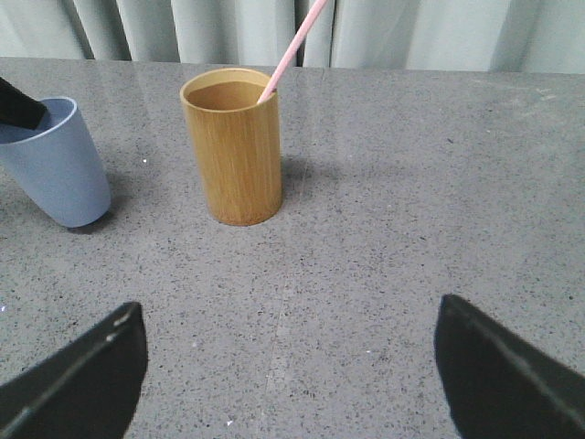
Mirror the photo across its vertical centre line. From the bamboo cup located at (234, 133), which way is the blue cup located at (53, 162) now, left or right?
right
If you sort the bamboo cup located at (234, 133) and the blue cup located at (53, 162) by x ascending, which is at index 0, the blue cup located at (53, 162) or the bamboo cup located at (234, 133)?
the blue cup
